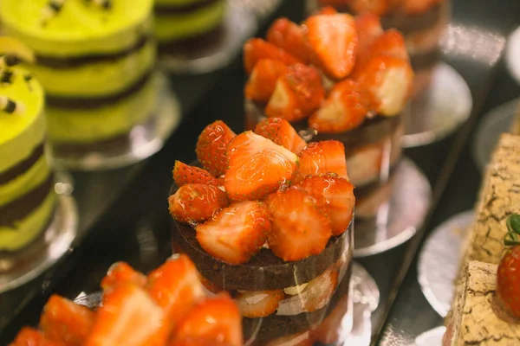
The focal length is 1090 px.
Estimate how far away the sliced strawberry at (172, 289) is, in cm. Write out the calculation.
Opposite edges: (158, 267), (190, 308)
Physical span ≈ 1.6 cm
Apparent span = sqrt((190 - 158)^2 + (308 - 267)^2) = 52 px
Distance from the camera = focal length * physical span / apparent span = 1090 * 1.6 / 52 = 33.5 cm
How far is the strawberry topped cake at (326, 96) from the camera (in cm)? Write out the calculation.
Opposite edges: (365, 13), (366, 218)
Physical span ≈ 8.7 cm
Apparent span = sqrt((366 - 365)^2 + (218 - 13)^2) = 205 px
Distance from the camera = focal length * physical span / apparent span = 1090 * 8.7 / 205 = 46.3 cm
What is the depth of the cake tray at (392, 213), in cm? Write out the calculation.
Opposite edges: (421, 170), (356, 257)
Physical span ≈ 5.0 cm
Apparent span = sqrt((421 - 356)^2 + (257 - 170)^2) = 109 px
Distance from the camera = focal length * physical span / apparent span = 1090 * 5.0 / 109 = 50.0 cm
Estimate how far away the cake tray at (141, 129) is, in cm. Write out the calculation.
Opposite edges: (64, 168), (174, 93)
Physical span ≈ 6.8 cm
Apparent span = sqrt((174 - 64)^2 + (168 - 93)^2) = 133 px
Distance from the camera = focal length * physical span / apparent span = 1090 * 6.8 / 133 = 55.7 cm
